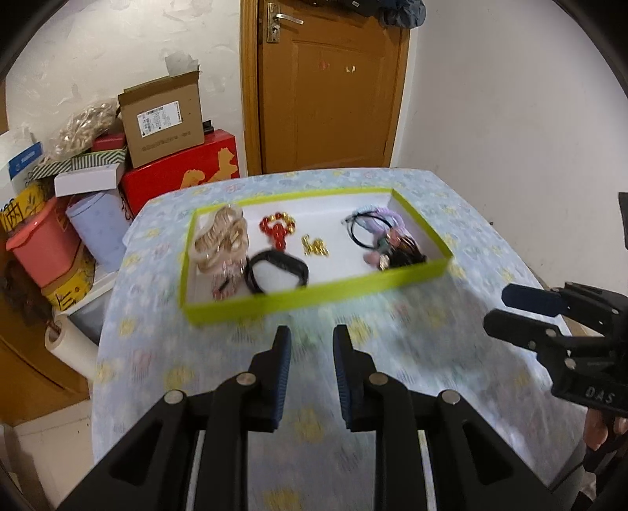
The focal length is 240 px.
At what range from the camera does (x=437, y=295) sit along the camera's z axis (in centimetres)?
22.7

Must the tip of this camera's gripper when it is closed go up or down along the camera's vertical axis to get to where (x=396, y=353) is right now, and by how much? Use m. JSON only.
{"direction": "down", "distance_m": 0.036}

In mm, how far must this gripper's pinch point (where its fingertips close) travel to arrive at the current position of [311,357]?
62

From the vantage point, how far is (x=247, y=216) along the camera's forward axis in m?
0.290

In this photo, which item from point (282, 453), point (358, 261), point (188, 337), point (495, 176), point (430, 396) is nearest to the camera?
point (430, 396)

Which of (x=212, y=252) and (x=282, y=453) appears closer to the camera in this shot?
(x=282, y=453)

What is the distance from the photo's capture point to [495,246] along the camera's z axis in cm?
29.0

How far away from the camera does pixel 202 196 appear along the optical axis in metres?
0.344

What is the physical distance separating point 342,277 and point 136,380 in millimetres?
221

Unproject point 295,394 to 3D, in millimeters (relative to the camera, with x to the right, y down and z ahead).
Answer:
(-11, 92, 160)

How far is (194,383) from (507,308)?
338 millimetres

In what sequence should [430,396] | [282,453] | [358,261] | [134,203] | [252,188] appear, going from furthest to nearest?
[134,203] → [252,188] → [358,261] → [282,453] → [430,396]

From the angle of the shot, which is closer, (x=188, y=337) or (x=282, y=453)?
(x=282, y=453)

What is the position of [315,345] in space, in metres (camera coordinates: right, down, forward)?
(0.004, 0.062, 0.188)

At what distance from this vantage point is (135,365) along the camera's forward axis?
0.159 metres

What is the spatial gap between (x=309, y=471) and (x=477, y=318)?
215 mm

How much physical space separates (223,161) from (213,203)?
449mm

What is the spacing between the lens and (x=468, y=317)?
0.683 ft

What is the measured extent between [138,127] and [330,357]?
71.7cm

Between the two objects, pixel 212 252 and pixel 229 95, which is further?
pixel 229 95

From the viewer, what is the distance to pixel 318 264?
25.1cm

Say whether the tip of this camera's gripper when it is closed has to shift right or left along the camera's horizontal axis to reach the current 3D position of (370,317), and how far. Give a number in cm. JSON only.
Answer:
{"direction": "right", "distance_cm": 5.4}

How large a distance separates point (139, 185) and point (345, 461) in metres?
0.769

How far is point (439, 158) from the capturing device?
42.80 inches

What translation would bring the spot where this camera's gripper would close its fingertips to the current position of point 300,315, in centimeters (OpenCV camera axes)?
(-0.9, 0.6, 7.7)

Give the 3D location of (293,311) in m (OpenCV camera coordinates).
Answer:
(-0.015, 0.038, 0.210)

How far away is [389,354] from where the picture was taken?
18.4cm
